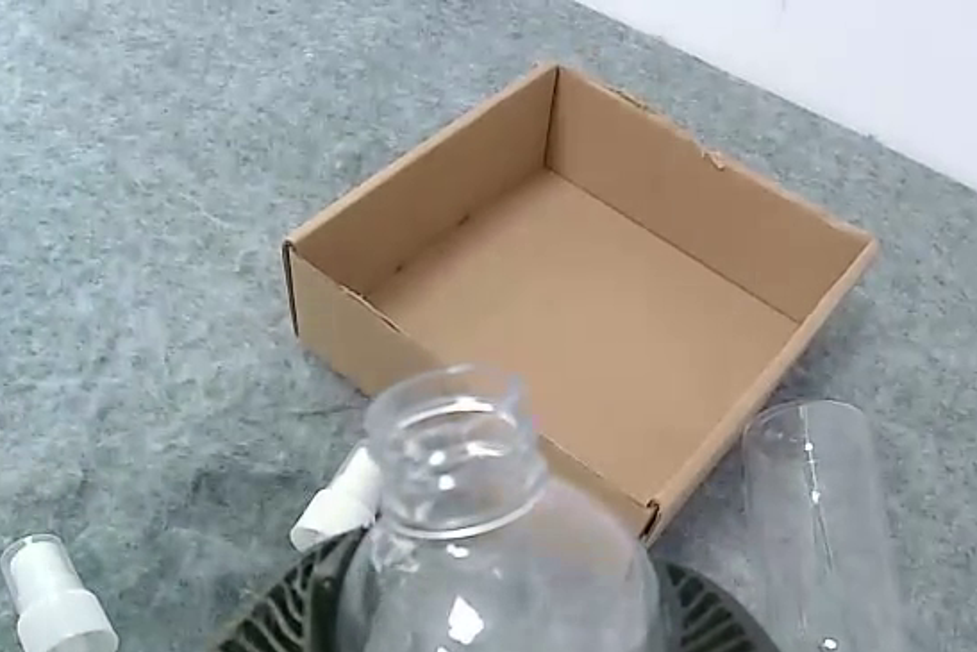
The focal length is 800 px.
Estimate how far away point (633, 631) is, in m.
0.107
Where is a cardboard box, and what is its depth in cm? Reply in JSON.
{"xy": [559, 240], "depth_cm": 38.5}
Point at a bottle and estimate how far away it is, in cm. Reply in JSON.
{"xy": [501, 629], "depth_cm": 10.4}
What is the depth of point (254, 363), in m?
0.319
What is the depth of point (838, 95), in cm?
47.5
